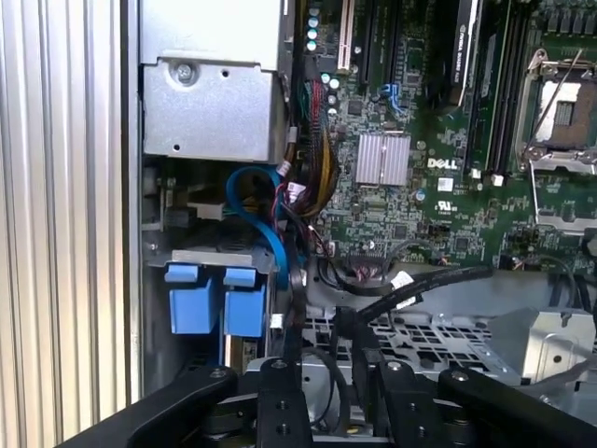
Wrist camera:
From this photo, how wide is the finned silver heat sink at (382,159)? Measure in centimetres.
About 4.2 cm
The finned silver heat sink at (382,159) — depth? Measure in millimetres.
About 315 mm
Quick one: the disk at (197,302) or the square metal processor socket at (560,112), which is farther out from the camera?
The square metal processor socket
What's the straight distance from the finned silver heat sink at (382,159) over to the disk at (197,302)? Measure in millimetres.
About 196 mm
